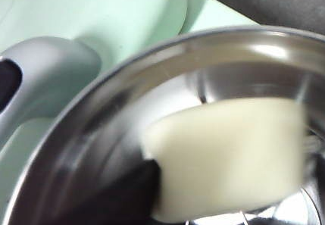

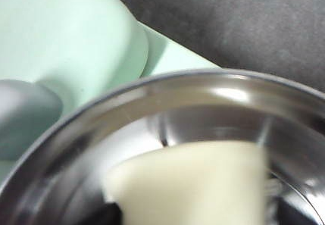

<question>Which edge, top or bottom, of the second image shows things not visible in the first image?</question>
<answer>top</answer>
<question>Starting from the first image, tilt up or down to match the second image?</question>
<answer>up</answer>
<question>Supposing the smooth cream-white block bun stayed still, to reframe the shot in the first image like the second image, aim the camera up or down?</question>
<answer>up</answer>
